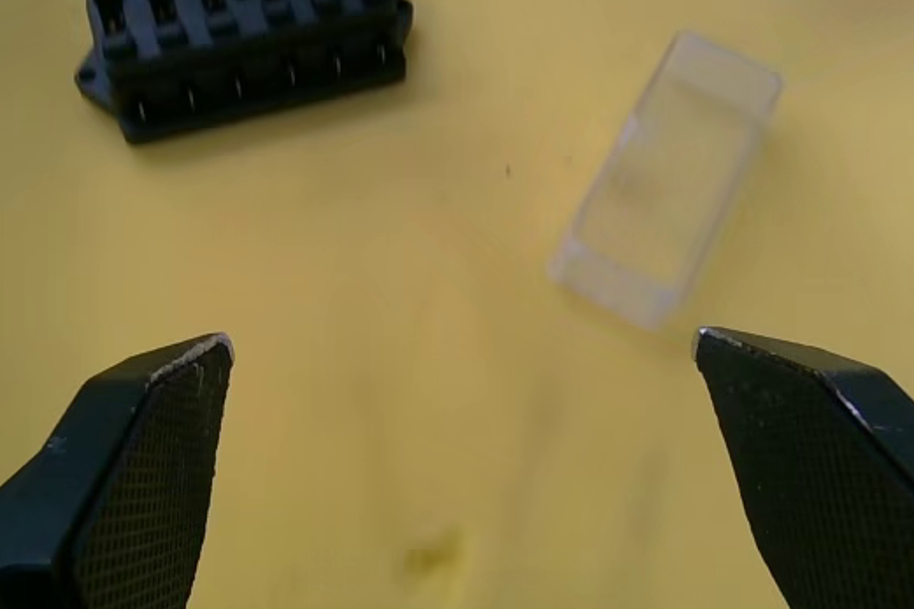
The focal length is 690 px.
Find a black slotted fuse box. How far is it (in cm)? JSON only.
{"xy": [206, 41], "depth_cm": 19.3}
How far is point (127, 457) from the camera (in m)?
0.065
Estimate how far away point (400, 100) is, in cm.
22.6
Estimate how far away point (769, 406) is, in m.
0.084
